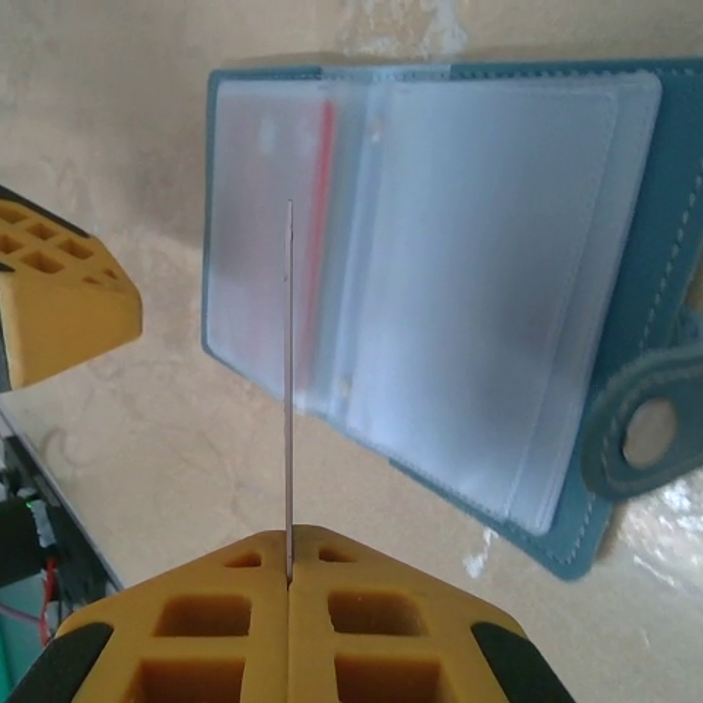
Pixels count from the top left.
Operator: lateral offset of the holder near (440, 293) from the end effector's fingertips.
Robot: Just about 35 millimeters to the right.
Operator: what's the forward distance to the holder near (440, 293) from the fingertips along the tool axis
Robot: Something like 64 millimeters.
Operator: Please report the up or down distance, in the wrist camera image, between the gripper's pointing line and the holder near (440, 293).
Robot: Just 21 millimeters up.
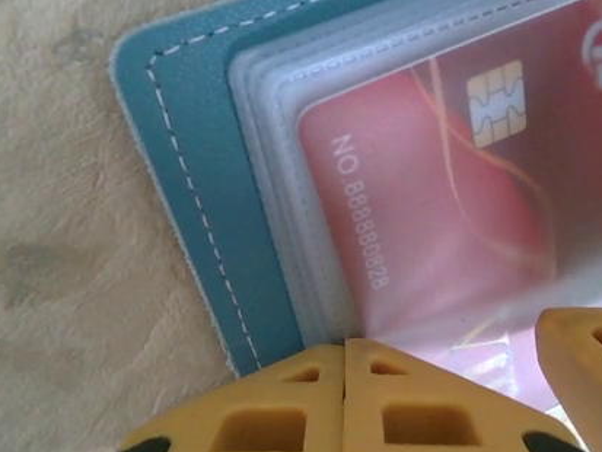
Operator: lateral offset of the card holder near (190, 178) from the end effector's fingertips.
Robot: Just about 19 millimeters to the left.
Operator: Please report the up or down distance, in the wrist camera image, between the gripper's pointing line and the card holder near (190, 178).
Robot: Just 38 millimeters up.
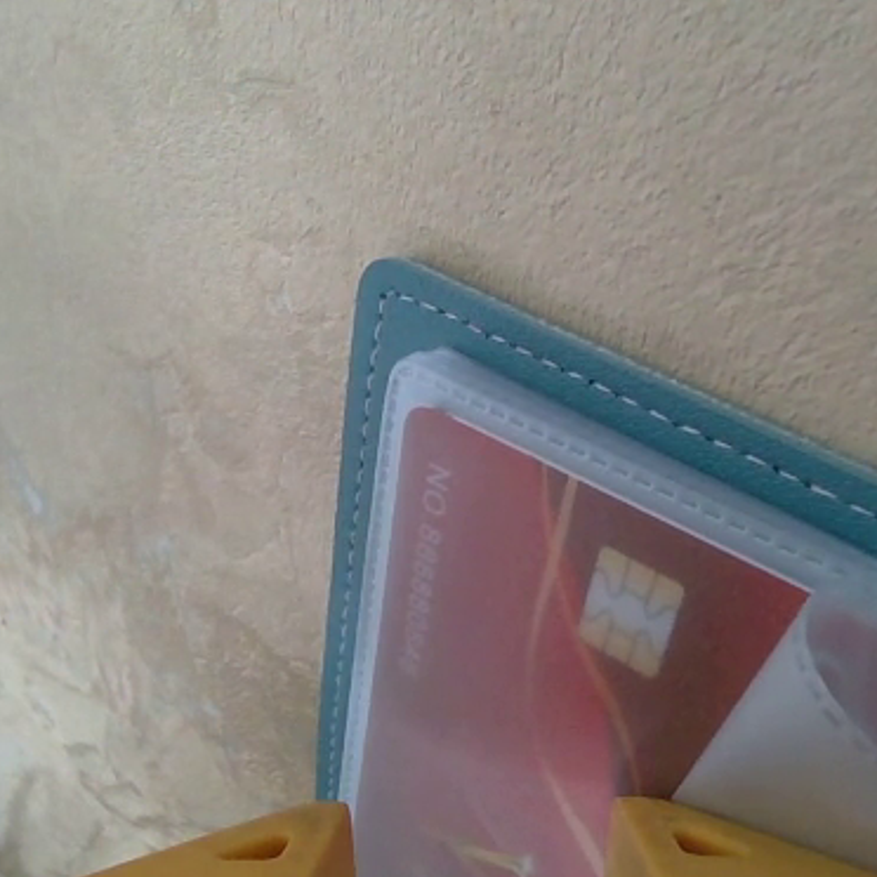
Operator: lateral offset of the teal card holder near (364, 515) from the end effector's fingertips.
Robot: Just about 14 millimeters to the left.
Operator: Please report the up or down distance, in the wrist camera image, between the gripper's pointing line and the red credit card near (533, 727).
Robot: Just 9 millimeters up.
